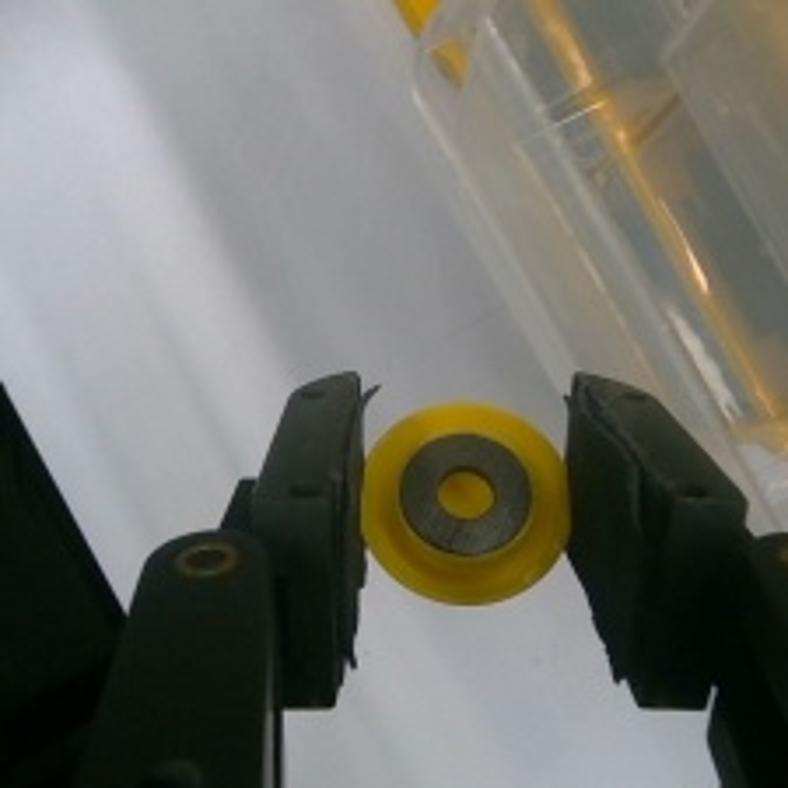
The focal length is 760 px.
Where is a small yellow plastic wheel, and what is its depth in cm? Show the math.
Position in the image: (464, 513)
Edges: (465, 404), (465, 604)
Apparent span = 604 − 404 = 200 px
Physical span ≈ 2.3 cm
Depth = focal length × physical span / apparent span = 760 × 2.3 / 200 = 8.7 cm
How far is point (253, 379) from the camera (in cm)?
39.9
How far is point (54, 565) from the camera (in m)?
0.441
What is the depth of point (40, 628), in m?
0.436
